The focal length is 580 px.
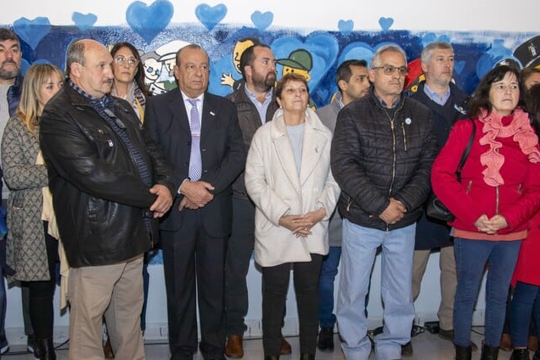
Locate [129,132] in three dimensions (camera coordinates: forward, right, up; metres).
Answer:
(2.89, -0.70, 0.24)

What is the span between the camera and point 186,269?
3.32 metres

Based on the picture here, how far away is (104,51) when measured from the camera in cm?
280

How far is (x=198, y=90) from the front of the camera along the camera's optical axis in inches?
133

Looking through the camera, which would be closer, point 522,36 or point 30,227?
point 30,227

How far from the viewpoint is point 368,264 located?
3267 millimetres

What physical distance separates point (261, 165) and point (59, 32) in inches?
64.7

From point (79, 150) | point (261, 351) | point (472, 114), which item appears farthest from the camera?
point (261, 351)

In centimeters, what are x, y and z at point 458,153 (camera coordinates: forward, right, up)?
(311, 101, 14)

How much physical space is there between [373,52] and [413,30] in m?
0.34

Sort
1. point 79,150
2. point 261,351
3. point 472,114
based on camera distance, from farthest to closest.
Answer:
point 261,351 > point 472,114 > point 79,150

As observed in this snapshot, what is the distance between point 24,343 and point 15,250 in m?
0.99

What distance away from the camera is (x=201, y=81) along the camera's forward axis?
336cm

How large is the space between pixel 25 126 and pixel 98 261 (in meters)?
1.05

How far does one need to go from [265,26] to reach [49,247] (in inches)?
78.2

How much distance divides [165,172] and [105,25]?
1.29 metres

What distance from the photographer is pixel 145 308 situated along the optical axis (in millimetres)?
3894

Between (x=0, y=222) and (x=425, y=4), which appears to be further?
(x=425, y=4)

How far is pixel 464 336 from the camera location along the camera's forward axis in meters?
3.19

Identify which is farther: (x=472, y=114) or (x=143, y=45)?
(x=143, y=45)

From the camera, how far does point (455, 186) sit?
3099 mm

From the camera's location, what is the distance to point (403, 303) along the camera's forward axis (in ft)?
10.8

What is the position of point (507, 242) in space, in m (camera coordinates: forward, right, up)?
(3.11, 1.27, -0.33)
